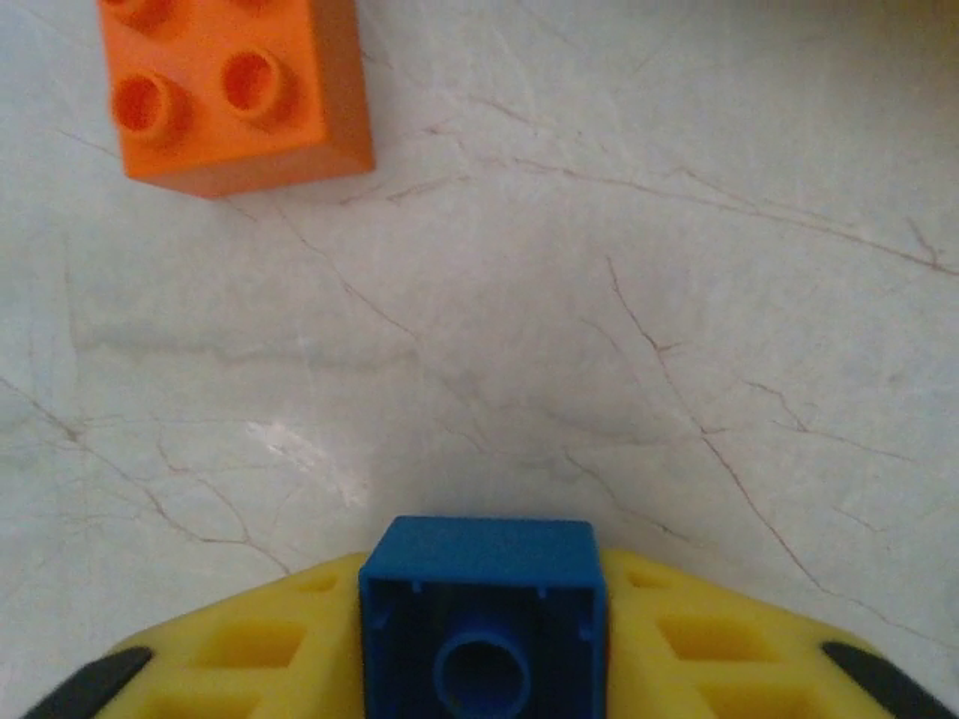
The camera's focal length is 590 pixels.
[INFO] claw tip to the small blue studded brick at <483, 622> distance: 0.014 meters
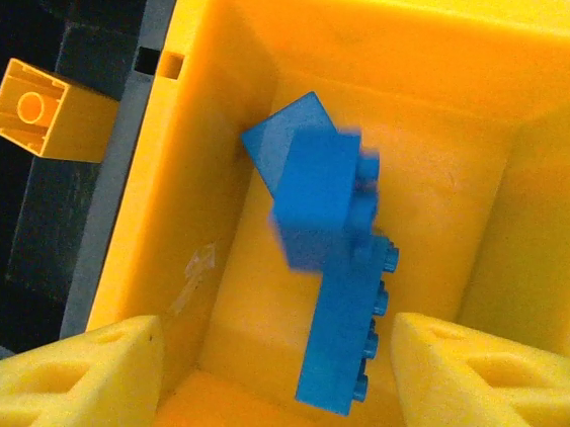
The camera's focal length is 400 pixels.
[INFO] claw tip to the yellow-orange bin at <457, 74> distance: 0.095 meters
